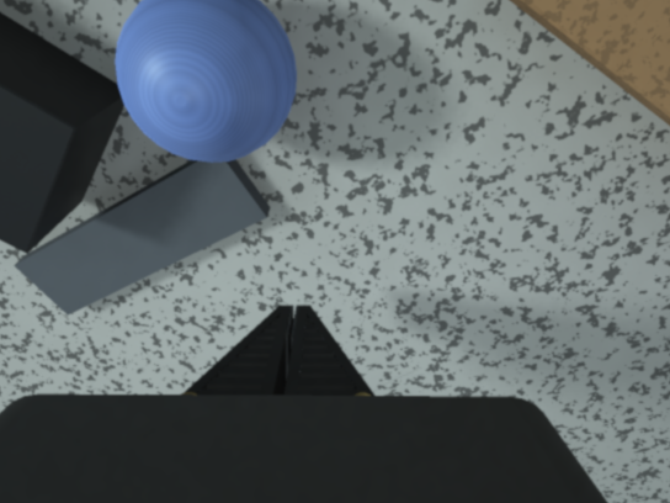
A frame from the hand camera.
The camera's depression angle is 55 deg.
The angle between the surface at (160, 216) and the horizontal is 0 deg.
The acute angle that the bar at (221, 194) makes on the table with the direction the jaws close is 31 deg.
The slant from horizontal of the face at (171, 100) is 8 deg.
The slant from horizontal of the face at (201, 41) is 36 deg.
